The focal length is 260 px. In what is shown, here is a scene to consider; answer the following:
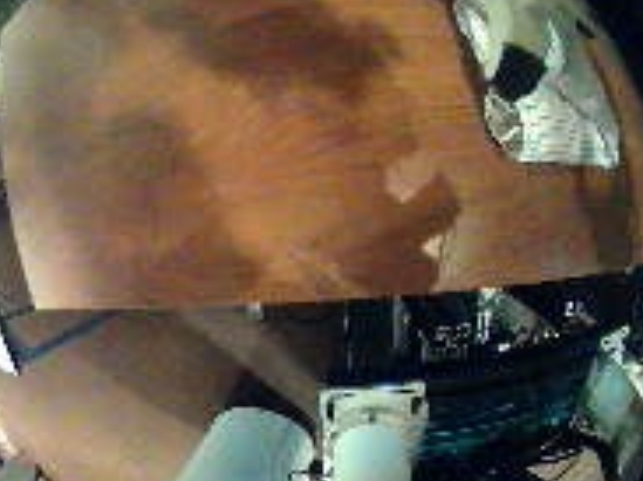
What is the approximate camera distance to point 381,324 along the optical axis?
76.0cm

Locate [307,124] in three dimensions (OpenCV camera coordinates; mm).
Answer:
(-7, -97, 221)

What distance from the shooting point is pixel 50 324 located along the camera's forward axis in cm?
108.4

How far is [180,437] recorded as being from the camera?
115.6 cm

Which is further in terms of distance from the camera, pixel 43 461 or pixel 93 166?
pixel 43 461

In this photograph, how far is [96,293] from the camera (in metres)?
0.248

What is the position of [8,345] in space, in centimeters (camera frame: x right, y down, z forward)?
(-77.9, 25.9, 31.0)

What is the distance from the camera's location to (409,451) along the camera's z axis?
30.9 cm

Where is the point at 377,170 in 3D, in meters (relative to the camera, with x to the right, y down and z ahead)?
(0.047, -0.057, 0.225)

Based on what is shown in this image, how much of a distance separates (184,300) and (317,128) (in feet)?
0.697

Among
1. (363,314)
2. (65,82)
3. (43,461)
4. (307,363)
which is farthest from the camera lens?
(43,461)

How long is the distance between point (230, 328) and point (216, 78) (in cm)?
100.1

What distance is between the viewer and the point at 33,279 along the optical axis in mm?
250

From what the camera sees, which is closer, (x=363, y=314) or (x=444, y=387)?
(x=444, y=387)

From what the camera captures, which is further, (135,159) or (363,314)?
(363,314)

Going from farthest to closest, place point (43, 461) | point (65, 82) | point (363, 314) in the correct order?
point (43, 461)
point (363, 314)
point (65, 82)

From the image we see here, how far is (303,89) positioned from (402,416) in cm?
36.3

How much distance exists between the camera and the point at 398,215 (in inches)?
9.02

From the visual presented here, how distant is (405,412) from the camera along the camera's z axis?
11.62 inches

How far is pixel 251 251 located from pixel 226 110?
13.1 centimetres

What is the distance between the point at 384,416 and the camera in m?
0.290

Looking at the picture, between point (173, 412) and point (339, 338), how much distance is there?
1.054 metres

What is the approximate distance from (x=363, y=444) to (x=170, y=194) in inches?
13.55
